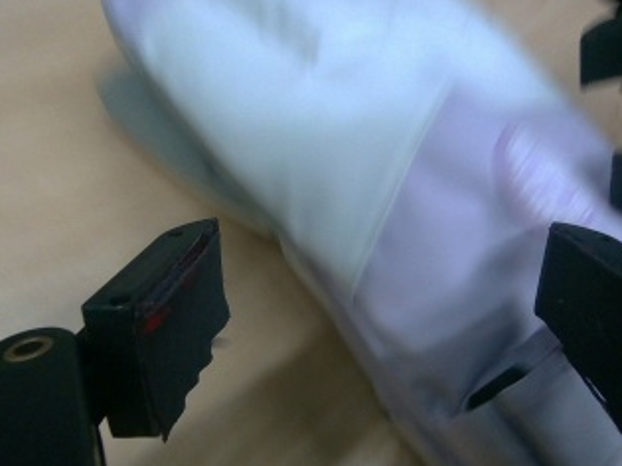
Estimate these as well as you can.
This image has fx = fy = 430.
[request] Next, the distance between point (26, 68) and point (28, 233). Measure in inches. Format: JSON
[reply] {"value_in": 2.9}
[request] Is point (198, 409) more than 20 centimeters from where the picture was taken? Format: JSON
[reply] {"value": false}
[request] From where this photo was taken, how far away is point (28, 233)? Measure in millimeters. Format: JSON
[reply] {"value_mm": 147}
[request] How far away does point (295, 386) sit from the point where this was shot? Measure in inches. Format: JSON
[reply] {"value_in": 5.5}
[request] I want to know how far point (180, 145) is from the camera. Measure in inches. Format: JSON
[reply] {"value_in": 6.8}
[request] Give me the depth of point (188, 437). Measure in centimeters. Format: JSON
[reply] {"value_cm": 12.8}
